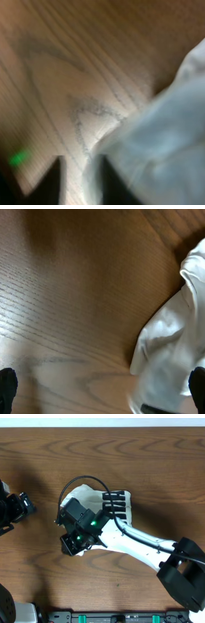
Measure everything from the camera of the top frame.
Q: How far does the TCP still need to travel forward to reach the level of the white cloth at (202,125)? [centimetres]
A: The white cloth at (202,125): 3.5 centimetres.
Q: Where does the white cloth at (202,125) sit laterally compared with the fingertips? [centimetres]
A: 8.1 centimetres to the right.
